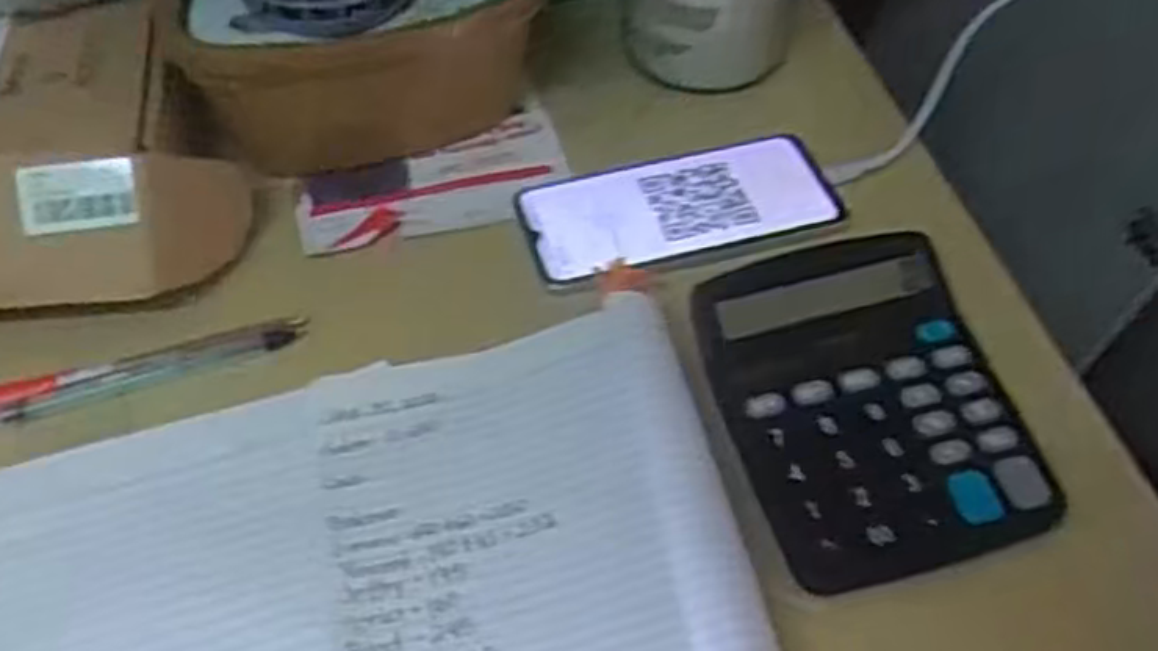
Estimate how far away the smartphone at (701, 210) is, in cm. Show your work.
Opposite edges: (526, 240), (821, 175)
True span across the line of sight ≈ 15.3 cm
Span in pixels = √((821 − 526)² + (240 − 175)²) = 302 px
Focal length ≈ 1110 px
Depth = focal length × true span / span in pixels = 1110 × 15.3 / 302 = 56.2 cm
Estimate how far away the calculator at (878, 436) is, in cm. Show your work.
Opposite edges: (802, 248), (940, 567)
True span across the line of sight ≈ 14.2 cm
Span in pixels = √((940 − 802)² + (567 − 248)²) = 348 px
Depth = focal length × true span / span in pixels = 1110 × 14.2 / 348 = 45.3 cm
